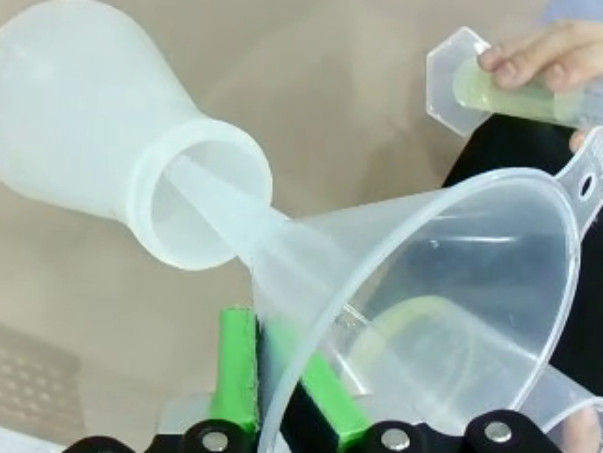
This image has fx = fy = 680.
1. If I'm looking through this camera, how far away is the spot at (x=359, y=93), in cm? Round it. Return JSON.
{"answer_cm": 44}
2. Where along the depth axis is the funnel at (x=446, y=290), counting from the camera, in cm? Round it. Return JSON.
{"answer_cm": 19}
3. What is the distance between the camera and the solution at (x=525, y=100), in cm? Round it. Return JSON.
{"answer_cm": 39}
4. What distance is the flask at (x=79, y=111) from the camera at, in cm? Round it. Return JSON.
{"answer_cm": 23}
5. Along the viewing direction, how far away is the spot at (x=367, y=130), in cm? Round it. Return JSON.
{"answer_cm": 46}
